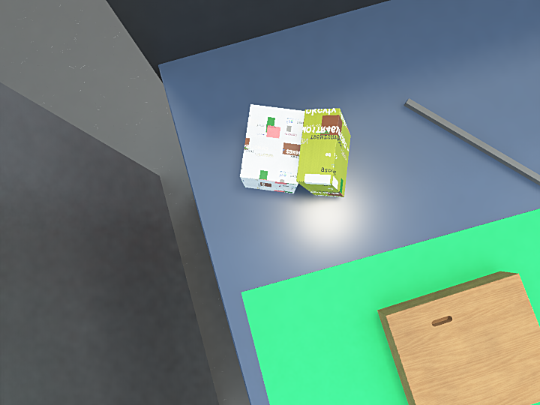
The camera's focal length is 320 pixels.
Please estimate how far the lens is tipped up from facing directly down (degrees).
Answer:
7°
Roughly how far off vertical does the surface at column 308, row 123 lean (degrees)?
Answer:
68°
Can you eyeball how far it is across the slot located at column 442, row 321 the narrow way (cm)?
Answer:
0.8 centimeters
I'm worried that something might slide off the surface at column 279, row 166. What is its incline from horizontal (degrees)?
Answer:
0°
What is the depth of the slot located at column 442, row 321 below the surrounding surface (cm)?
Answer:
1.0 centimeters
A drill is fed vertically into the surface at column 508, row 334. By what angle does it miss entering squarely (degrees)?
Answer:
0°
